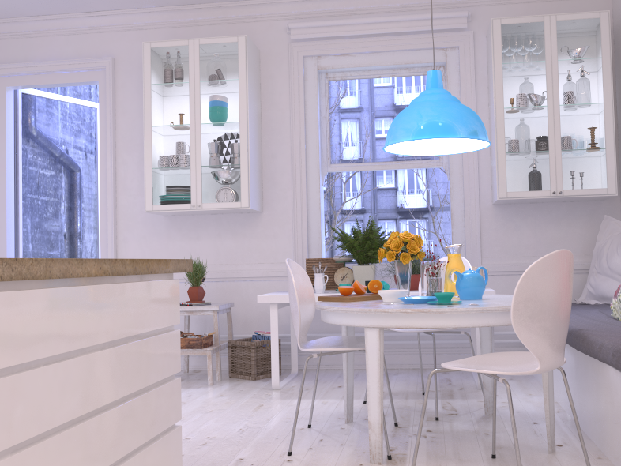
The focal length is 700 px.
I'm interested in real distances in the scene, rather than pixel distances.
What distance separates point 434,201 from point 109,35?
4.44 m

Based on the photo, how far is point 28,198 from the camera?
20.7 feet

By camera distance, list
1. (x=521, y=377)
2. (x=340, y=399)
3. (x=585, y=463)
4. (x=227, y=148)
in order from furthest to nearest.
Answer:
(x=227, y=148)
(x=521, y=377)
(x=340, y=399)
(x=585, y=463)

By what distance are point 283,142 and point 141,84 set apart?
1.29 meters

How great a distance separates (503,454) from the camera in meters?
2.89

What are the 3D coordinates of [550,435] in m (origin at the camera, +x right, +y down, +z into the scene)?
(1.00, 0.84, 2.88)

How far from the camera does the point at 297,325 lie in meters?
3.12

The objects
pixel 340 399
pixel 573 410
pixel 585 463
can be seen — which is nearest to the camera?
pixel 573 410

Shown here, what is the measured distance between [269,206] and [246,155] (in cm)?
53

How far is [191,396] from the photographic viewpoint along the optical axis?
443cm

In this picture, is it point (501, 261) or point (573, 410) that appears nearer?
point (573, 410)

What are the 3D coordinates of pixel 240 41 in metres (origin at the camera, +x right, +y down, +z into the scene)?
(-0.52, -1.44, 5.28)

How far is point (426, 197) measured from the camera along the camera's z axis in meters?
8.70

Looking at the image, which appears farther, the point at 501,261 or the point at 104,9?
the point at 104,9

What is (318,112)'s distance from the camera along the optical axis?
560 cm

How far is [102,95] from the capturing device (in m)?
5.93

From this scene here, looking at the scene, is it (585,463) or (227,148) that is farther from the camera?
(227,148)

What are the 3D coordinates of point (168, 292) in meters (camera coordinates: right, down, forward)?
(-0.44, 0.19, 2.22)

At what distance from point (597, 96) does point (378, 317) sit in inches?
116

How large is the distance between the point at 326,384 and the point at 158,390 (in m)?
2.73

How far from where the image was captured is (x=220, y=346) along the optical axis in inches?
198

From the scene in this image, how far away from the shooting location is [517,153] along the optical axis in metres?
4.91

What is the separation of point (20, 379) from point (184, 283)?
4294mm
